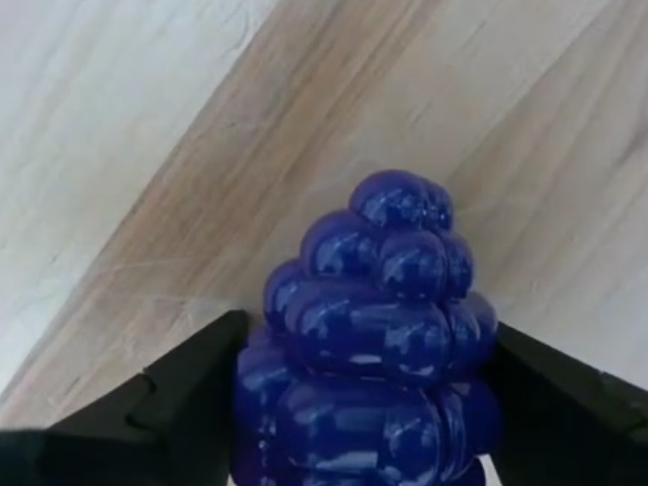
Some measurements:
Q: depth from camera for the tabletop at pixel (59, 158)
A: Approx. 0.096 metres.
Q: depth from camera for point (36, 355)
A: Approx. 0.110 metres.
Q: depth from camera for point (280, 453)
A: Approx. 0.072 metres.
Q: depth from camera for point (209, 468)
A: Approx. 0.075 metres.
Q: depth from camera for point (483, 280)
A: Approx. 0.107 metres.
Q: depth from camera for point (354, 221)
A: Approx. 0.079 metres.
